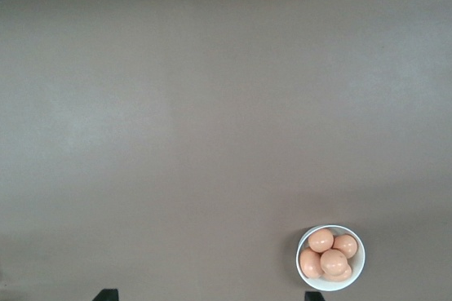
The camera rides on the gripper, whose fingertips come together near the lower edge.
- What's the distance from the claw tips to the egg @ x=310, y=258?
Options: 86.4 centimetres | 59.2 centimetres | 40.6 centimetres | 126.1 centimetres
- 40.6 centimetres
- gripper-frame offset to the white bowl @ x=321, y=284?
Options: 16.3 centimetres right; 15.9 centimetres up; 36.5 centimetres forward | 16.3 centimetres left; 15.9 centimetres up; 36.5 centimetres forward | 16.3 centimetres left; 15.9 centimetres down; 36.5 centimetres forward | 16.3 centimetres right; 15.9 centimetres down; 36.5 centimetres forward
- 16.3 centimetres right; 15.9 centimetres down; 36.5 centimetres forward
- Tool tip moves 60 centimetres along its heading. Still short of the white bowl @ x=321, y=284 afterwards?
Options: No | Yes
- No
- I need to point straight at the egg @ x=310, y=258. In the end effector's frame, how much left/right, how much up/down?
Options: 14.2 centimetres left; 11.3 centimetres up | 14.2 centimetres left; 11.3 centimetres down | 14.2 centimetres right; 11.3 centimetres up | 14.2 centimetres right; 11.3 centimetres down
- 14.2 centimetres right; 11.3 centimetres down
